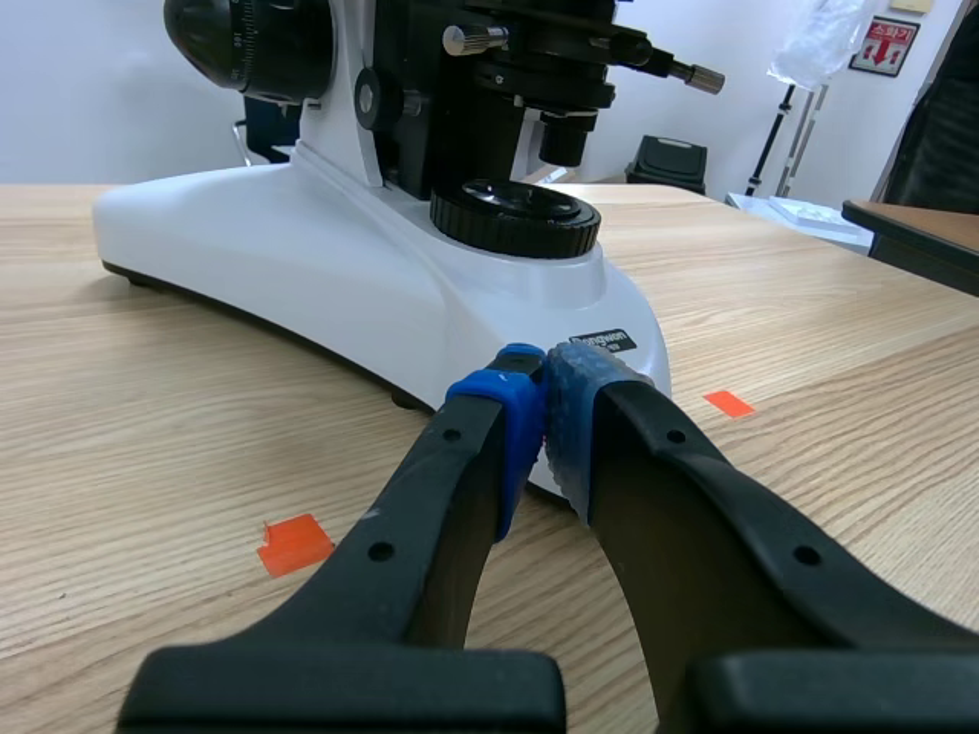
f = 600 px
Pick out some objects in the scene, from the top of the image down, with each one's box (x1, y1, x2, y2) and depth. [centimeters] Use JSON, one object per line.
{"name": "clear plastic bag", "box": [769, 0, 877, 90], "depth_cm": 200.4}
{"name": "white microscope", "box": [95, 0, 724, 408], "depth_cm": 22.4}
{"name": "black chair", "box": [883, 9, 979, 214], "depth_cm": 134.6}
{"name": "red white sign", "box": [851, 17, 919, 76], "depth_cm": 215.4}
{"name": "black chair", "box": [233, 98, 301, 165], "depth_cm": 116.4}
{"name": "black chair", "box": [626, 136, 708, 196], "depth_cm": 209.8}
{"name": "orange tape piece", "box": [705, 391, 756, 419], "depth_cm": 29.7}
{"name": "orange tape piece", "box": [257, 514, 335, 578], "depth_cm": 17.7}

